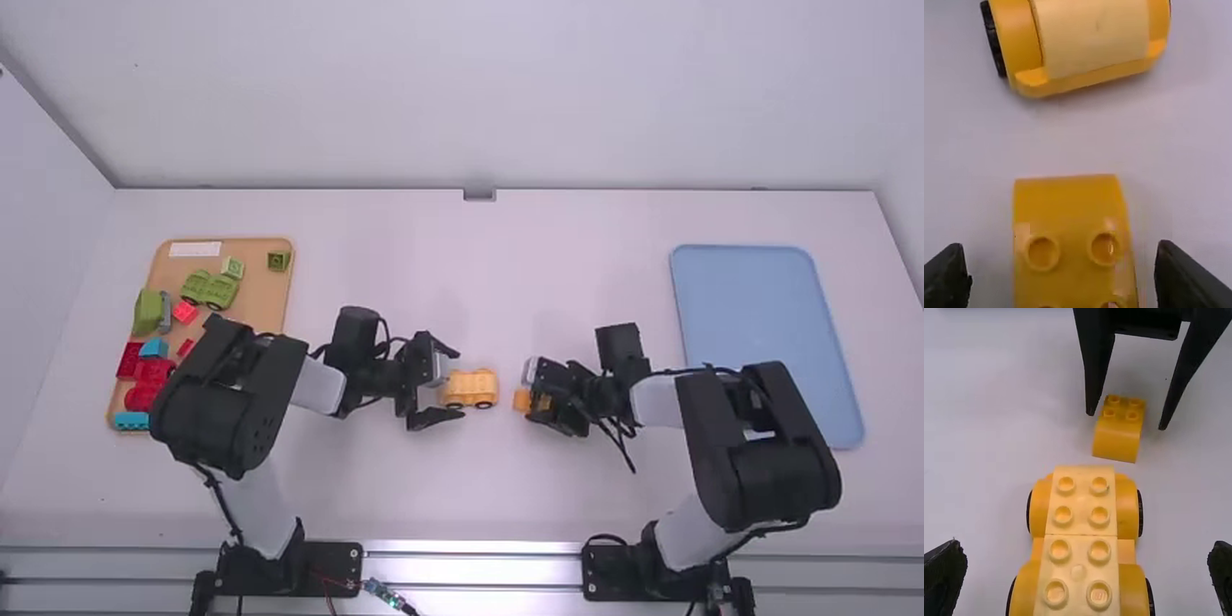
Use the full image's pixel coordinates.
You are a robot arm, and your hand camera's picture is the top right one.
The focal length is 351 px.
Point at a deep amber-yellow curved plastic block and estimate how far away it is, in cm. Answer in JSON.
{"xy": [1074, 272], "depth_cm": 8.2}
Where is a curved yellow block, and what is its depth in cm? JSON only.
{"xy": [1074, 209], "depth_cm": 8.9}
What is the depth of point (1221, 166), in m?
0.121
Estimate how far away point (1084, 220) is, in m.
0.087
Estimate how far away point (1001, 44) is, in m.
0.104
